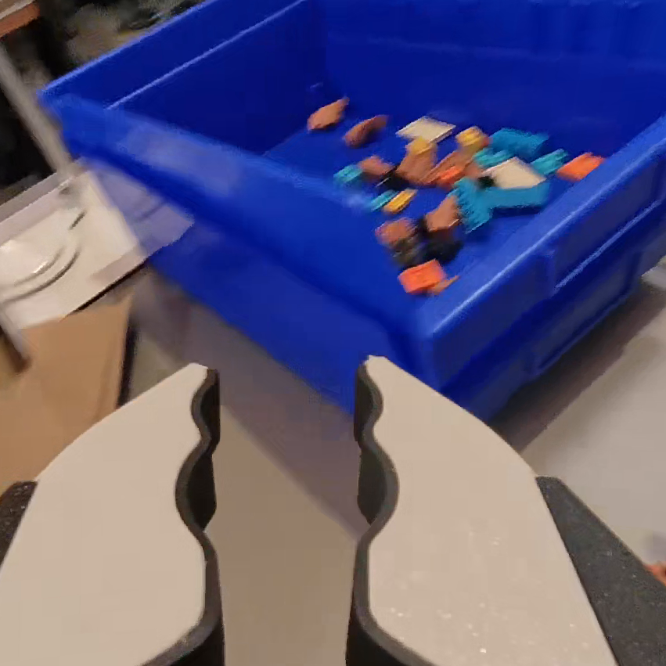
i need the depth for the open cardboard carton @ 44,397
0.370 m
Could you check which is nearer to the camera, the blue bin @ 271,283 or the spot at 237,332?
the blue bin @ 271,283
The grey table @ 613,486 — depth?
0.277 m
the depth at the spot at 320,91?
0.494 m
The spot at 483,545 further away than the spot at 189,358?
nope
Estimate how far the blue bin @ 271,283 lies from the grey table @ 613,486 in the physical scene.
0.174 m
